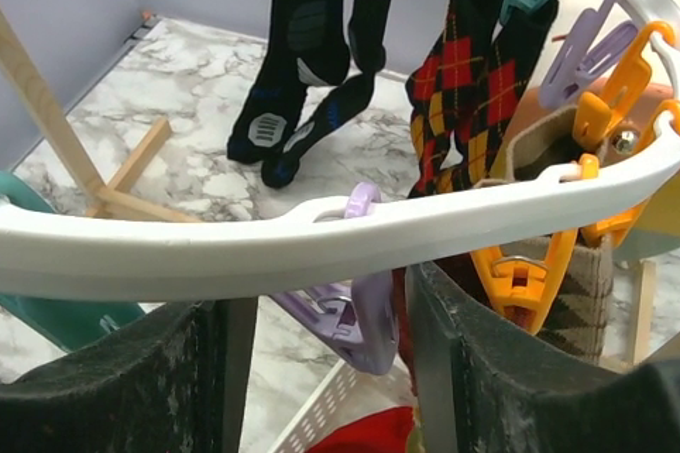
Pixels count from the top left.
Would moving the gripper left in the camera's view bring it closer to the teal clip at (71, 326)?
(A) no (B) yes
(B) yes
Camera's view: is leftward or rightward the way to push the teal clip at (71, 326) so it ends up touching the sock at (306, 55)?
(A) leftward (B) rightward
(B) rightward
